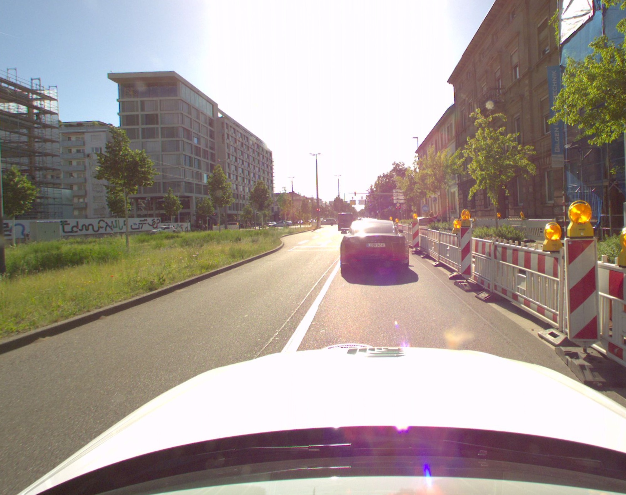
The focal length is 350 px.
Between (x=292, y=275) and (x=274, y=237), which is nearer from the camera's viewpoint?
(x=292, y=275)

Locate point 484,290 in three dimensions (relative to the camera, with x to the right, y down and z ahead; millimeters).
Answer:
(3230, 813, 6128)

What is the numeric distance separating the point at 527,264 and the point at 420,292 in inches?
94.8

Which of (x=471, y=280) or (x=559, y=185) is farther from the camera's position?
(x=559, y=185)

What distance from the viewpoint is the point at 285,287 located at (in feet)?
26.0

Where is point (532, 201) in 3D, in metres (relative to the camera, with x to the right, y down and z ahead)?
(12.37, -2.49, 17.56)

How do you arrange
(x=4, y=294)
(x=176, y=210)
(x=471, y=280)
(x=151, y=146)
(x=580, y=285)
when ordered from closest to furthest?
1. (x=580, y=285)
2. (x=471, y=280)
3. (x=4, y=294)
4. (x=176, y=210)
5. (x=151, y=146)

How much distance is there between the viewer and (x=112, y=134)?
16.5m

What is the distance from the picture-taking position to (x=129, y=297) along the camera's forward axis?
7312 mm

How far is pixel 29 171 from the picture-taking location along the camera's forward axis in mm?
54561

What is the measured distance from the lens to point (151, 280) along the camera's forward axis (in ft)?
28.0

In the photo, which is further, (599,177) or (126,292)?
(599,177)

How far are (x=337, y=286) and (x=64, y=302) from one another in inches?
190

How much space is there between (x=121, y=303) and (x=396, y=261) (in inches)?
232

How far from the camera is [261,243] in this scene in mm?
19390

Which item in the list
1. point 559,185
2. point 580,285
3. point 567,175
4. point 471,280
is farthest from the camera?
point 559,185

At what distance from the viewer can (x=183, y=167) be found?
83.5 m

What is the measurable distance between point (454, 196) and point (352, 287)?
104 feet

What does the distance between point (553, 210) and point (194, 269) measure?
16.4 meters

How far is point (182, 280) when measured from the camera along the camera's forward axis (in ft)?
28.4

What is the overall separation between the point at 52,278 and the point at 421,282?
8.53 metres

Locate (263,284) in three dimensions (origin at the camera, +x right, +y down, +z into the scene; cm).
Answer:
(-105, 82, 838)

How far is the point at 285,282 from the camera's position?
27.9 feet
